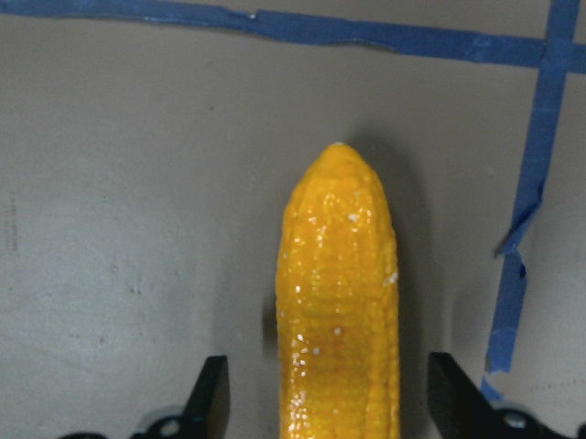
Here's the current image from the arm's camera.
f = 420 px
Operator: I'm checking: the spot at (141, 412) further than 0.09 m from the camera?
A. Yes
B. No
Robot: A. Yes
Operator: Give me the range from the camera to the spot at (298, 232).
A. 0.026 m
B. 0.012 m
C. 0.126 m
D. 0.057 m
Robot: C. 0.126 m
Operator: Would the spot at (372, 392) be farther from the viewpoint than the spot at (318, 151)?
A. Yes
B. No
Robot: B. No
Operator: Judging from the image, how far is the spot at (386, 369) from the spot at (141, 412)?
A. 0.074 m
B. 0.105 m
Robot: B. 0.105 m
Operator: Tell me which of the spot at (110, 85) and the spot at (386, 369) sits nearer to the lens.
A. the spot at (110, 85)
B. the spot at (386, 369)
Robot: B. the spot at (386, 369)
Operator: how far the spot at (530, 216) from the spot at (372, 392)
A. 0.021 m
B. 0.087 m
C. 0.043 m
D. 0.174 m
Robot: B. 0.087 m
